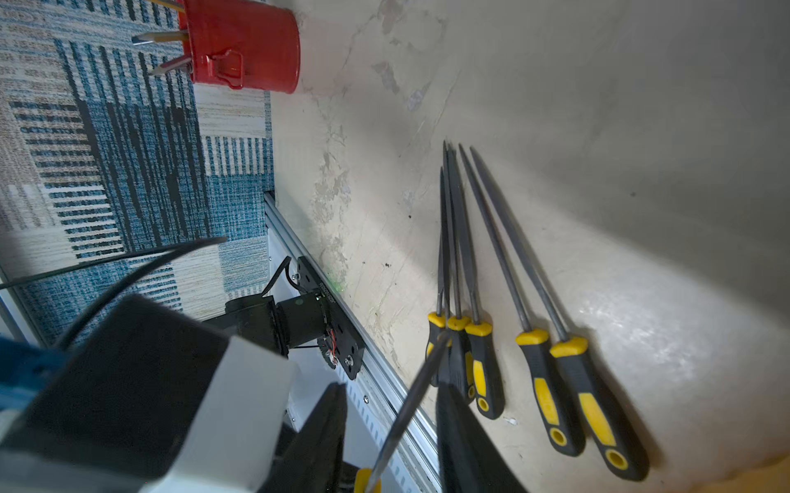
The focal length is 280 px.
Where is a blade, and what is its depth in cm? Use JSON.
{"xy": [459, 208], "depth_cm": 19.2}
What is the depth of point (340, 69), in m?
0.285
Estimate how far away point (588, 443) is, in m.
0.152
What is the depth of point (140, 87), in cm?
42.5
